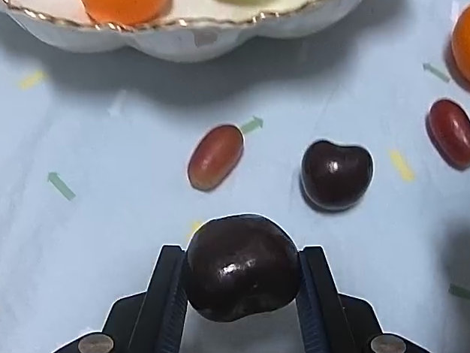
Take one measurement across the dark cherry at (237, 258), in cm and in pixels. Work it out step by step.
True size ≈ 2.5 cm
Edges: (226, 217), (252, 314)
Size in the image = √((252 - 226)² + (314 - 217)²) = 100 px
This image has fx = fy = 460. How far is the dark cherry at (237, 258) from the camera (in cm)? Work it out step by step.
Distance = focal length · true size / size in the image = 460 · 2.5 / 100 = 11.5 cm
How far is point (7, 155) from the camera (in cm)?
20.6
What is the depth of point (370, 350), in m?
0.078
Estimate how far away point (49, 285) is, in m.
0.178
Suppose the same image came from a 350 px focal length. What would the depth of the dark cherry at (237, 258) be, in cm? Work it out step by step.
Distance = focal length · true size / size in the image = 350 · 2.5 / 100 = 8.8 cm
